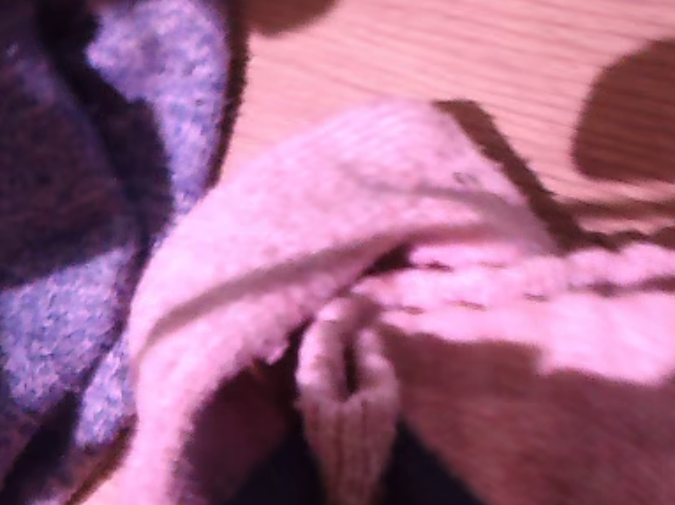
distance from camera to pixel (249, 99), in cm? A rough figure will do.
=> About 18 centimeters
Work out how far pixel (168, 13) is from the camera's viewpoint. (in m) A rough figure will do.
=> About 0.17 meters
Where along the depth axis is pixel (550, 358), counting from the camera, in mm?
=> About 121 millimeters
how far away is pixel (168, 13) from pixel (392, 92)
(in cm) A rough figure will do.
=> About 5 centimeters
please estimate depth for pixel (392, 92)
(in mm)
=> About 172 millimeters
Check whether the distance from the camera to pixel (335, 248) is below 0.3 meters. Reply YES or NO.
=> YES
